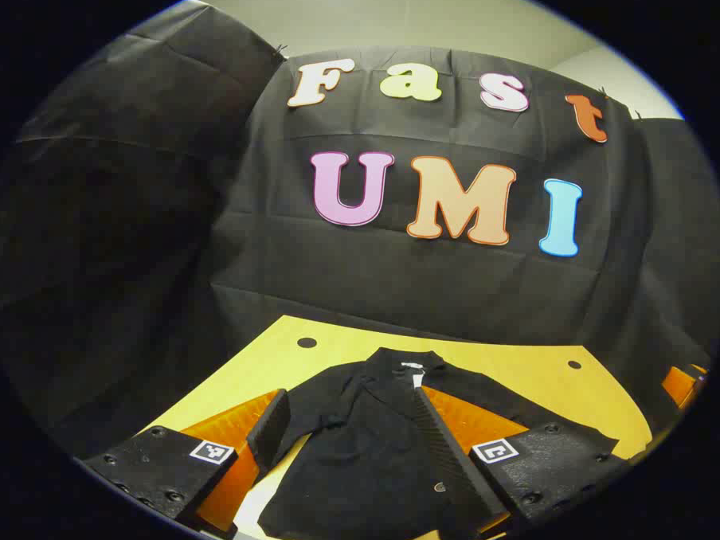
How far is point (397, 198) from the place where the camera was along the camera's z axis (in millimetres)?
783

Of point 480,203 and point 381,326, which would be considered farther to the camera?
point 381,326

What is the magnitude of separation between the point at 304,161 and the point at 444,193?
1.733ft

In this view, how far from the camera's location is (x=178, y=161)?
574 millimetres

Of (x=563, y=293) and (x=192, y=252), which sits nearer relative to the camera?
(x=563, y=293)

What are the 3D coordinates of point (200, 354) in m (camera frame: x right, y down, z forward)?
(-0.675, 0.405, 0.860)

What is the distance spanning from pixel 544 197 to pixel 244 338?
129.7cm

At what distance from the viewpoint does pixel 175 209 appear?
25.31 inches

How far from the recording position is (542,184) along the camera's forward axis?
0.617 meters

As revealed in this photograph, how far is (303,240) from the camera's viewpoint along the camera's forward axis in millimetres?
905

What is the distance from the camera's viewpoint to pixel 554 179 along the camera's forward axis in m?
0.593

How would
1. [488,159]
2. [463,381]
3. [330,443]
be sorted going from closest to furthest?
[330,443]
[463,381]
[488,159]

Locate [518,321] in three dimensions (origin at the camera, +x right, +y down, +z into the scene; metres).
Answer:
(0.533, 0.195, 0.715)

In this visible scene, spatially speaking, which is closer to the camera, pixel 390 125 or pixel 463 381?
pixel 463 381

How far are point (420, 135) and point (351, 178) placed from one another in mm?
294

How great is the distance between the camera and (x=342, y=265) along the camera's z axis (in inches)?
34.67

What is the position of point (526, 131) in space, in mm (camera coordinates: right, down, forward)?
(569, -535, 590)

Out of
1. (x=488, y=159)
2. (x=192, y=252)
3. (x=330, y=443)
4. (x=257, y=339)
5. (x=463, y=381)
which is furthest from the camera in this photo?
(x=192, y=252)

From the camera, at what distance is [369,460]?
0.860 feet

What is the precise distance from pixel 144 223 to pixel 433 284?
92.9 cm

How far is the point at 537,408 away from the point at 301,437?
47.4cm

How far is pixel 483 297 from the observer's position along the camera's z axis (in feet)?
2.462

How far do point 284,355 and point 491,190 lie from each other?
792 millimetres
